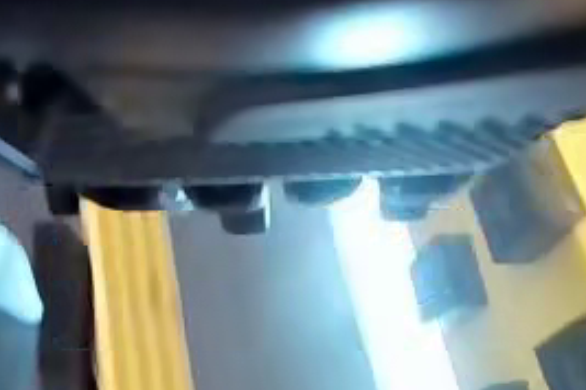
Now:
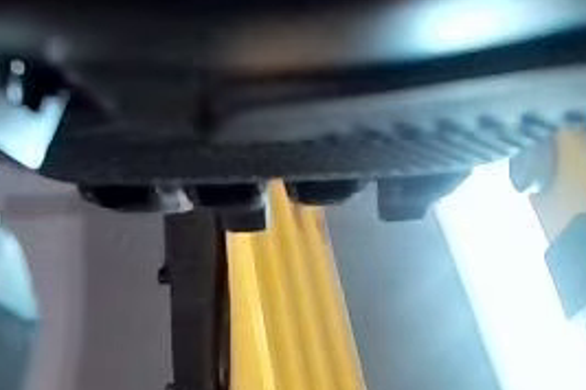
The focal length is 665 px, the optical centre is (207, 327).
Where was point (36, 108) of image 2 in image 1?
on the gripper
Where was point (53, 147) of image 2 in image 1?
on the gripper
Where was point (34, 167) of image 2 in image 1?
on the gripper
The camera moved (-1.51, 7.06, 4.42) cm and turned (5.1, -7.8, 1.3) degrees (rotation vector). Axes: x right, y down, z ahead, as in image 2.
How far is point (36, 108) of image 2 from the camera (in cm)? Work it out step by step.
Match in image 1: it moves with the camera, so can't triangulate
Depth ~ 6.0 cm
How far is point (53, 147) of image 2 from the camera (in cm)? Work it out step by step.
Match in image 1: it moves with the camera, so can't triangulate
Depth ~ 7.0 cm
